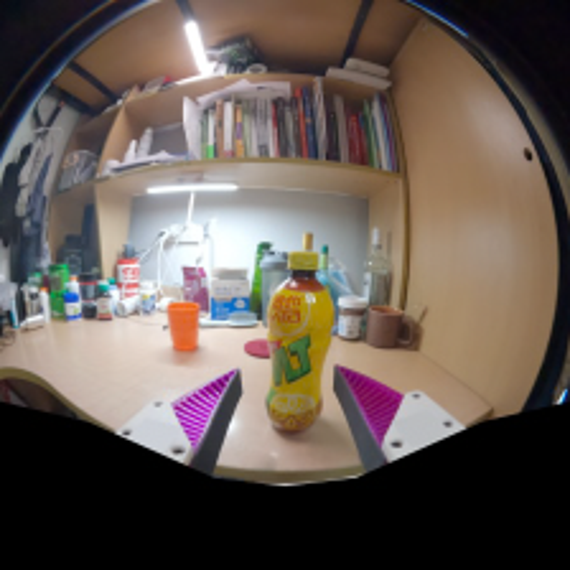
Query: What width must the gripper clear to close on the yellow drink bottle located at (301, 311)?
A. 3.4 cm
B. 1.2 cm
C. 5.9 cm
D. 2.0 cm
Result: C. 5.9 cm
